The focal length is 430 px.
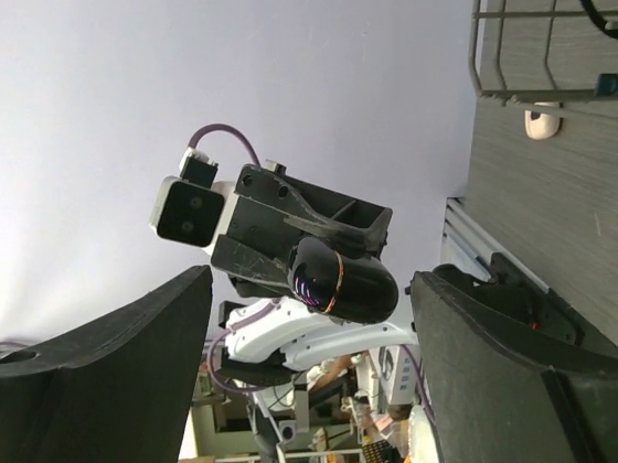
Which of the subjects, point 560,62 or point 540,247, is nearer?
point 560,62

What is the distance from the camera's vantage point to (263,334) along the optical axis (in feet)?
1.650

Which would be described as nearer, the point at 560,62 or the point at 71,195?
the point at 560,62

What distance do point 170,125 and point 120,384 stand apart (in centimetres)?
70.1

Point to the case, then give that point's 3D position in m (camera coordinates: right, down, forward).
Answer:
(343, 280), at (0.013, 0.018, 0.159)

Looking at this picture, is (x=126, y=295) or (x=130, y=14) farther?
(x=126, y=295)

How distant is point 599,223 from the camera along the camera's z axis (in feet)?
1.347

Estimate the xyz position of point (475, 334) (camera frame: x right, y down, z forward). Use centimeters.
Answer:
(3.3, 2.1, 8.6)

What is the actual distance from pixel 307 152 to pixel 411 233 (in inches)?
10.09

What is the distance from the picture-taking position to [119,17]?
0.654m

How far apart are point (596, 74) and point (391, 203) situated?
43.0 centimetres

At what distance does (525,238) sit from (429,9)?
1.303 feet

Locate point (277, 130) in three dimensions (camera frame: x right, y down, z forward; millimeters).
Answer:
(-54, -173, 739)

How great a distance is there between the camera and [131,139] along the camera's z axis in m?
0.727

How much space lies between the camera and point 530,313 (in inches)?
20.21

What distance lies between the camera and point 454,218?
0.778m

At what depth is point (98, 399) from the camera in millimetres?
74

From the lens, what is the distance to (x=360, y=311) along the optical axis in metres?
0.162
